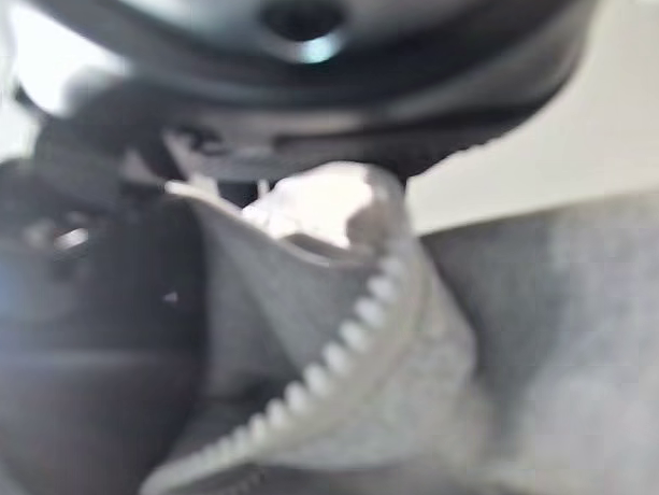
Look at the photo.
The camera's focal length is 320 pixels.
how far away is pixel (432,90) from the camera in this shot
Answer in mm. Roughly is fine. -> 56 mm
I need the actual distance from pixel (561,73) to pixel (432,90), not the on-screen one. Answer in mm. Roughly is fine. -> 30 mm
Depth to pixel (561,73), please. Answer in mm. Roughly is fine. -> 65 mm
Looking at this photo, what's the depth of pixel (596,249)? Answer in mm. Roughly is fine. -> 65 mm
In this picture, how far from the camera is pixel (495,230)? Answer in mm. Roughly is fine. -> 77 mm
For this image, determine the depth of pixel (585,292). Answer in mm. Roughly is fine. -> 63 mm
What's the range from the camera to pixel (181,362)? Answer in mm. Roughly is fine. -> 59 mm
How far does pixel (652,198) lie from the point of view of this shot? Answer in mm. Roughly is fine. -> 64 mm
